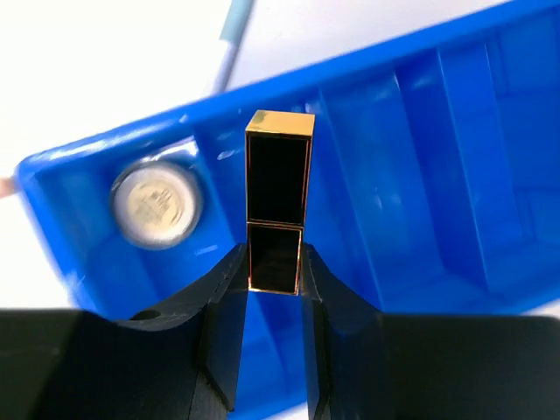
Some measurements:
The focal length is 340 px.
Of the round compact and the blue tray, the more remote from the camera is the blue tray.
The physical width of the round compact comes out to 59 millimetres.
